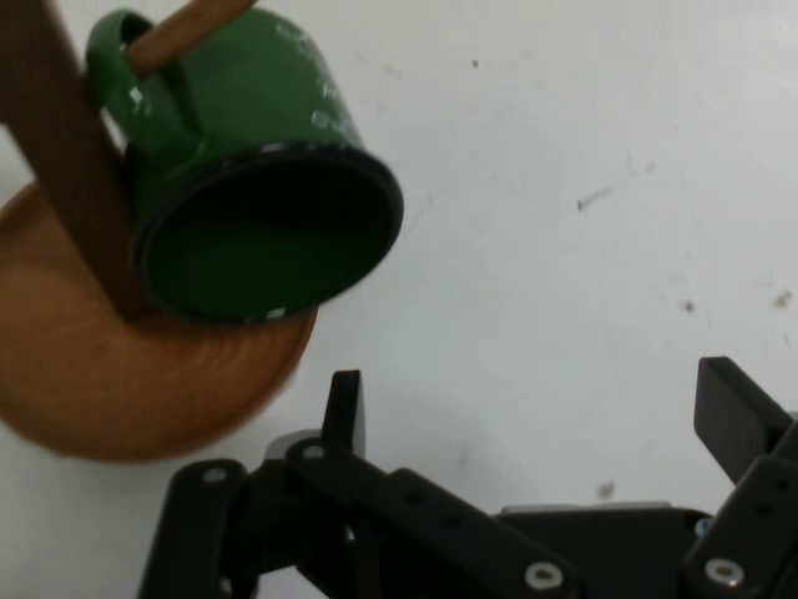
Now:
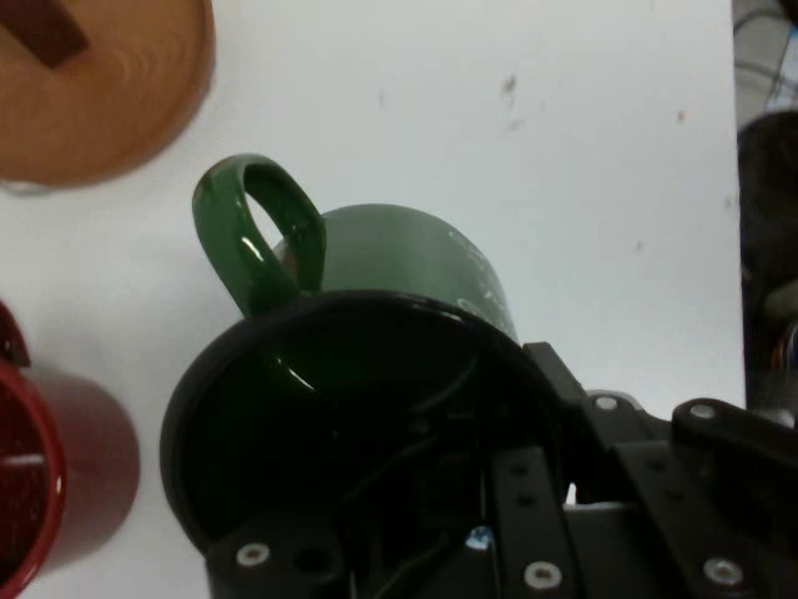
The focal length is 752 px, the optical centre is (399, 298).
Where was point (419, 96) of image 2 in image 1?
[511, 469]
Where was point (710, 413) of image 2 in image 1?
on the gripper
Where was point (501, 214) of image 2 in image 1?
out of view
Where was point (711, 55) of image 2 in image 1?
out of view
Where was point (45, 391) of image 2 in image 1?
out of view
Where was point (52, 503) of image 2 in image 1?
out of view
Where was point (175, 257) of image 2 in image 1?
hidden
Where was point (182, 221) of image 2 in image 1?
hidden
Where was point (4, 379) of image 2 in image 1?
out of view
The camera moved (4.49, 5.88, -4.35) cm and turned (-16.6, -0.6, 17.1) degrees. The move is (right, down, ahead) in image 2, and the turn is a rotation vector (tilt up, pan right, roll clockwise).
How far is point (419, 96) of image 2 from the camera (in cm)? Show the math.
In image 1: (511, 469)
Lens distortion: small
Without the rotation = (511, 469) rotated by (16.6, 0.6, -17.1) degrees = (530, 211)
Disparity in y = 211 − 96 = 115 px
Pixels from centre = 211 − 298 = -87 px
Depth = (focal length × move down − pixels from centre × move ahead) ÷ disparity = (752 × 5.88 − (-87) × (-4.35)) ÷ 115 = (4421.76 − 378.45) ÷ 115 = 4043.31 ÷ 115 = 35.2 cm
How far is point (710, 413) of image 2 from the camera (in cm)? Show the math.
In image 1: it moves with the camera, so can't triangulate
Estimated depth ≈ 14.4 cm
